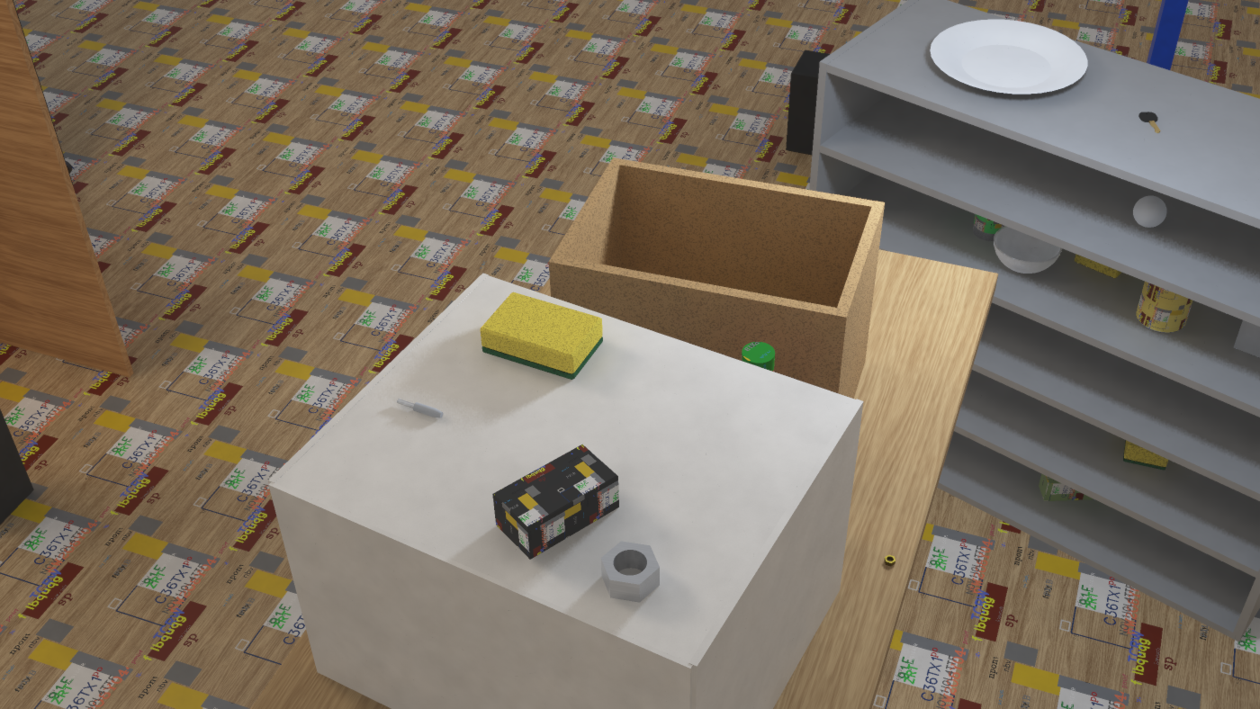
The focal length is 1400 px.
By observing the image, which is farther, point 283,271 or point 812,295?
point 283,271

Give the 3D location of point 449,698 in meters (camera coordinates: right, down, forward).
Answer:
(-0.153, 0.292, 1.188)

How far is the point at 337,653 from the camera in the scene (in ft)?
4.08

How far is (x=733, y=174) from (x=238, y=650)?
5.402ft

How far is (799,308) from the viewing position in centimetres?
133.1

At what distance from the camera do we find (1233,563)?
7.175 ft

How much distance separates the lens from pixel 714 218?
5.024 ft

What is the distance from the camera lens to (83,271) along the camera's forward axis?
8.647 feet

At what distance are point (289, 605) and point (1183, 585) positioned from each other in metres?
1.49

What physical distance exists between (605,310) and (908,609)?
3.720ft

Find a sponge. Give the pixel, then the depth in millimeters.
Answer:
(542, 335), 1222 millimeters

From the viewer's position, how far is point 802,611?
123.2 centimetres

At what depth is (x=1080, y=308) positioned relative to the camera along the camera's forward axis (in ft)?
7.20

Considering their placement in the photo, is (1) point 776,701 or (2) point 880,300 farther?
(2) point 880,300

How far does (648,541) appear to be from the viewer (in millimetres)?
1075

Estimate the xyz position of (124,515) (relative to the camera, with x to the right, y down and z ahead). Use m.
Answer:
(-0.906, 0.288, 2.512)

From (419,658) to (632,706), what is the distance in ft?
0.71

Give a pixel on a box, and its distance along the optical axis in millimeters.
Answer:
(556, 500), 1059 millimeters

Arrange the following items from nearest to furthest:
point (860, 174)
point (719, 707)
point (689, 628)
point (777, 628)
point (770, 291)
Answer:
point (689, 628), point (719, 707), point (777, 628), point (770, 291), point (860, 174)
